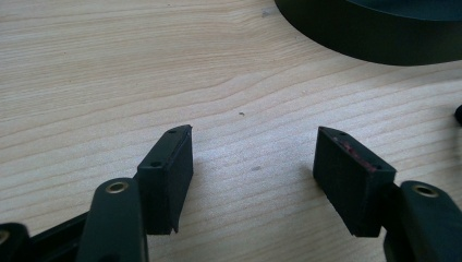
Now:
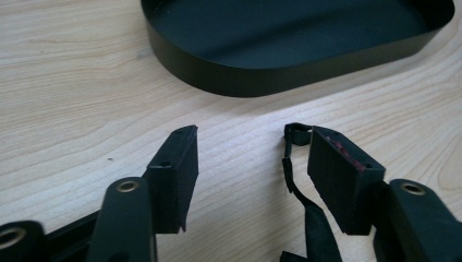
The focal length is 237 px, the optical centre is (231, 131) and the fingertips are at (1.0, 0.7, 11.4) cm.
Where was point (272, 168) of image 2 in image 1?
[443, 151]
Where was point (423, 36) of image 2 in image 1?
out of view
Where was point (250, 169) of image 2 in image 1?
[413, 147]
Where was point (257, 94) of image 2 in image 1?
[410, 63]
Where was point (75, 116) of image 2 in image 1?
[203, 66]
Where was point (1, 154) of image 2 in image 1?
[134, 95]
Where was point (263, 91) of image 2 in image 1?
[417, 59]
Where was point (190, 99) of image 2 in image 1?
[326, 61]
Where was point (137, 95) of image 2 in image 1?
[266, 51]
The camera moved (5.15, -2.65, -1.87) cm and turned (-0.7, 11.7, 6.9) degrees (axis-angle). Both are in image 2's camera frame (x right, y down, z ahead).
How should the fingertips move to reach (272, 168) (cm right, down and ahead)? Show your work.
Match in image 1: (443, 151)
Lens distortion: small
With the camera's turn undone = (443, 151) rotated by (0.7, -11.7, -6.9) degrees = (369, 126)
Parallax in x = 369 - 272 = 97 px
Pixels from centre = 369 - 231 = 138 px
Depth = (focal length * move right - pixels from centre * move ahead) / parallax = (237 * 5.15 - 138 * (-1.87)) / 97 = (1220.55 - (-258.06)) / 97 = 1478.61 / 97 = 15.2 cm
Right of the camera = (x - centre x) * depth / focal length = (272 - 231) * 15.2 / 237 = 2.6 cm
Down from the camera = (y - centre y) * depth / focal length = (168 - 131) * 15.2 / 237 = 2.4 cm
From the fingertips = (right, down, depth) - fingertips = (2.6, 2.4, 15.2) - (1.0, 0.7, 11.4) = (1.6, 1.7, 3.8) cm
Would the fingertips close on that exact spot? no
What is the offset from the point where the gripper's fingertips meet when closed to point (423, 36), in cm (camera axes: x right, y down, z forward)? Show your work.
Match in image 1: out of view, so can't triangulate
Estimated depth ≈ 19.6 cm
Right of the camera = (x - centre x) * depth / focal length = (423 - 231) * 19.6 / 237 = 15.9 cm
Down from the camera = (y - centre y) * depth / focal length = (36 - 131) * 19.6 / 237 = -7.9 cm
From the fingertips = (right, down, depth) - fingertips = (15.9, -7.9, 19.6) - (1.0, 0.7, 11.4) = (14.9, -8.6, 8.2) cm
Would the fingertips close on that exact spot? no
